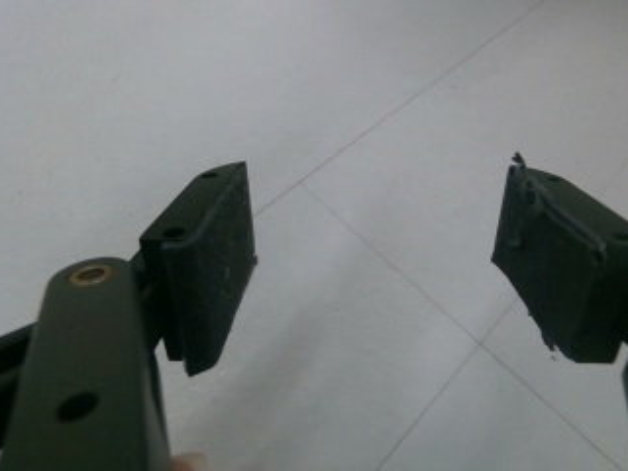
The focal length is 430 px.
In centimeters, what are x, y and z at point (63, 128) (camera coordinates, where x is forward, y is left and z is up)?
(18.7, 10.5, 4.5)

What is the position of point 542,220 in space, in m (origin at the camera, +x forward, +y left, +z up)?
(0.083, -0.047, 0.003)

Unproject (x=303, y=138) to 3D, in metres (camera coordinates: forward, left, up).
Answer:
(0.186, 0.004, 0.042)

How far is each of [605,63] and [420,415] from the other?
0.686 ft

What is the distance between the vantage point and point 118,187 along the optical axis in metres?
0.172

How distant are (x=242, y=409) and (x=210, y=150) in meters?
0.104

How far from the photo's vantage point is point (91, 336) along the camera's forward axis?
0.063 meters

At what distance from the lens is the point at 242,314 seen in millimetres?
148

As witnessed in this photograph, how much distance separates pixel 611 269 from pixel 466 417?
0.271 ft

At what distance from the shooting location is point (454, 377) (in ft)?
0.452

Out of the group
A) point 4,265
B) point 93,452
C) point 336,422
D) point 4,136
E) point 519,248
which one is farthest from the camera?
point 4,136

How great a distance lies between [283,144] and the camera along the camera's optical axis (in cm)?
18.4

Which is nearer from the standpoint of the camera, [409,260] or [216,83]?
[409,260]

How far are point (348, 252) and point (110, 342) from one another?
10.7 centimetres

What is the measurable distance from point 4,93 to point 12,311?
106 millimetres

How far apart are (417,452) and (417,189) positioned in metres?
0.098

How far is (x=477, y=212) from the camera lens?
169 millimetres

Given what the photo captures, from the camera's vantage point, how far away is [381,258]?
0.159 metres

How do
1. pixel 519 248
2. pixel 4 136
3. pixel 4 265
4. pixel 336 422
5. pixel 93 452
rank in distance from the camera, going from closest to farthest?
pixel 93 452, pixel 519 248, pixel 336 422, pixel 4 265, pixel 4 136

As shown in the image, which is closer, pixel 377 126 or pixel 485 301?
pixel 485 301

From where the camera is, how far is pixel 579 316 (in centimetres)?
7.3

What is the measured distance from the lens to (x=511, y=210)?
9.7cm

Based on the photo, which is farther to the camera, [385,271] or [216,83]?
[216,83]
